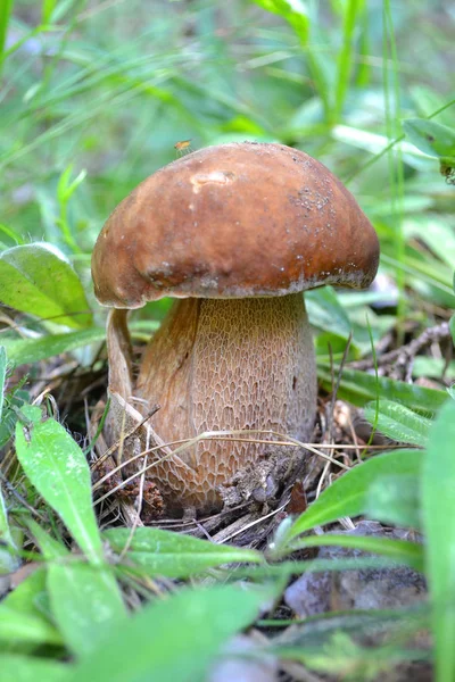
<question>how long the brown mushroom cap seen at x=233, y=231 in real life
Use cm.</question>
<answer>7.9 centimeters</answer>
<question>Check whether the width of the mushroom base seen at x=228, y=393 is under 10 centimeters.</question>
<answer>yes</answer>
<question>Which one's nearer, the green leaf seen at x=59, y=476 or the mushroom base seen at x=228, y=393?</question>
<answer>the green leaf</answer>
